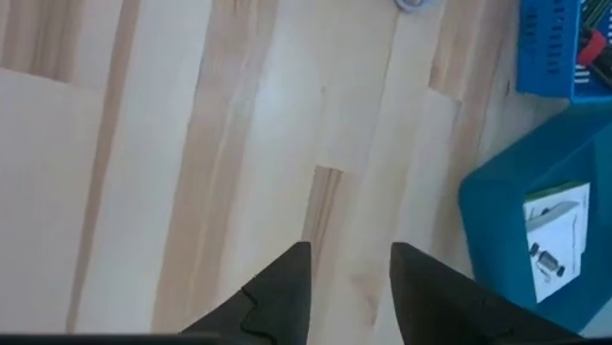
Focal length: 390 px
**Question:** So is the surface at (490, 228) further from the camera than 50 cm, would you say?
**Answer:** No

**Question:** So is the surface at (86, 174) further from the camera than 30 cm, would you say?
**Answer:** No

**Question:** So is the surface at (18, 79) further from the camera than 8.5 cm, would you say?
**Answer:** Yes

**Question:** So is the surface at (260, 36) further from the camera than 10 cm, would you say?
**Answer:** Yes

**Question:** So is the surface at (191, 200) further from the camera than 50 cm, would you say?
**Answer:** No

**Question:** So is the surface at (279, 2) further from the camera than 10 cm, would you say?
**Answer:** Yes

